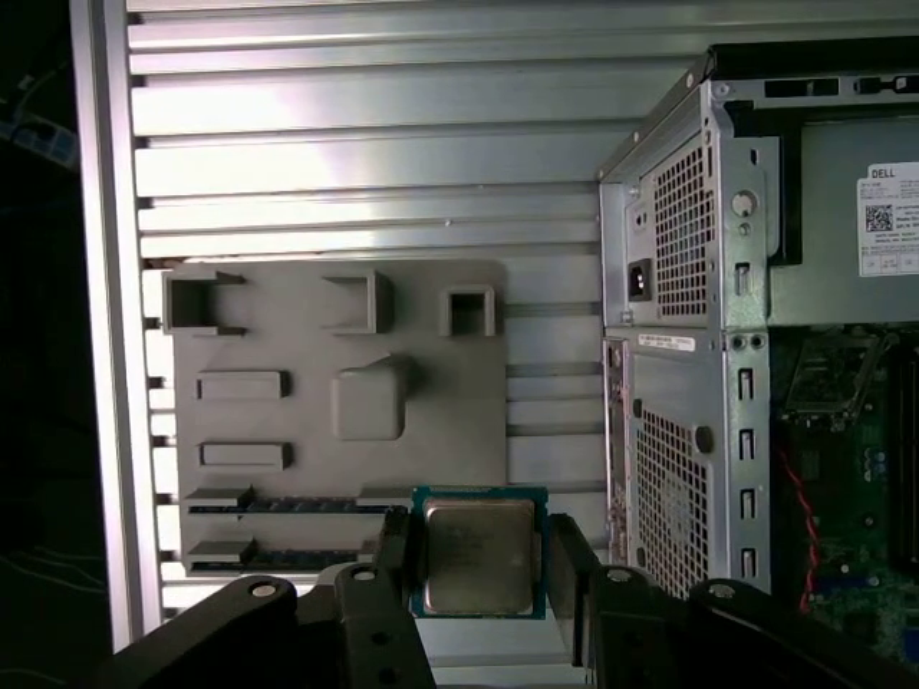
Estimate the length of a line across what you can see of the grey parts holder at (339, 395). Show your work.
True size ≈ 21.6 cm
Opposite edges: (177, 417), (505, 411)
Size in pixels = sqrt((505 - 177)^2 + (417 - 411)^2) = 328 px
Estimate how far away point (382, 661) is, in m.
0.08
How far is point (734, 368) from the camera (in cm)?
20.4
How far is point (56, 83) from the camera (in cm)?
116.7
